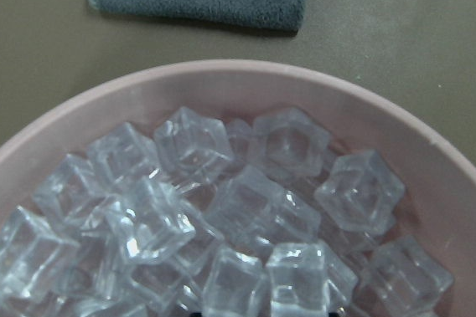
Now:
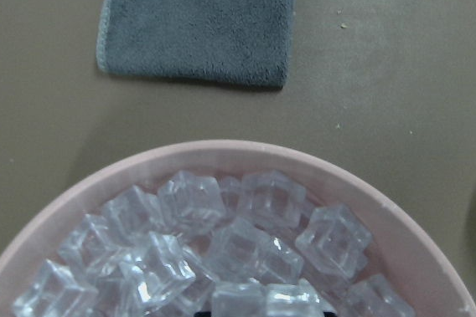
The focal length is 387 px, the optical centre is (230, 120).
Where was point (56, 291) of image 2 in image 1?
[27, 241]
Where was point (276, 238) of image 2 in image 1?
[290, 192]
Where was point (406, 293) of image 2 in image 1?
[442, 256]
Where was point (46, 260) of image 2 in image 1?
[17, 206]
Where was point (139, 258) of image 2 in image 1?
[130, 209]
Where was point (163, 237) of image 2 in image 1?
[159, 185]
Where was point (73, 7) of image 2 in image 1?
out of view
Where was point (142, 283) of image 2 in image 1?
[132, 236]
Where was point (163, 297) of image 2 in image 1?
[156, 253]
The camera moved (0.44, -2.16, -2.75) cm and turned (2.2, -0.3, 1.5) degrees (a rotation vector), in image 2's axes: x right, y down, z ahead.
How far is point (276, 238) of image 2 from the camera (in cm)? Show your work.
In image 1: (290, 192)
Lens distortion: small
With the camera's turn undone = (290, 192) rotated by (-2.2, 0.3, -1.5) degrees = (295, 206)
Shift in y = 206 − 238 = -32 px
Pixels from centre = 206 − 120 = 86 px
Depth = (focal length × move down − pixels from centre × move ahead) / shift = (387 × (-2.16) − 86 × (-2.75)) / (-32) = (-835.92 − (-236.5)) / (-32) = -599.42 / (-32) = 18.7 cm
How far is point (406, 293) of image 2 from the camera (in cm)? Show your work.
In image 1: (442, 256)
Lens distortion: small
With the camera's turn undone = (442, 256) rotated by (-2.2, 0.3, -1.5) degrees = (451, 268)
Shift in x = 451 − 406 = 45 px
Pixels from centre = 451 − 230 = 221 px
Depth = (focal length × move right − pixels from centre × move ahead) / shift = (387 × 0.44 − 221 × (-2.75)) / 45 = (170.28 − (-607.75)) / 45 = 778.03 / 45 = 17.3 cm
